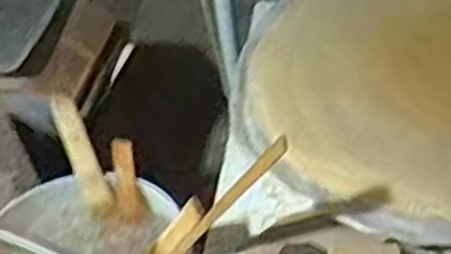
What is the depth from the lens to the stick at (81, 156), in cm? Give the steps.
Edge pixels: (57, 95), (107, 218)
Real span across the line of sight ≈ 18.6 cm
Span in pixels = √((107 − 57)² + (218 − 95)²) = 133 px
Focal length ≈ 730 px
Depth = focal length × real span / span in pixels = 730 × 18.6 / 133 = 102.1 cm
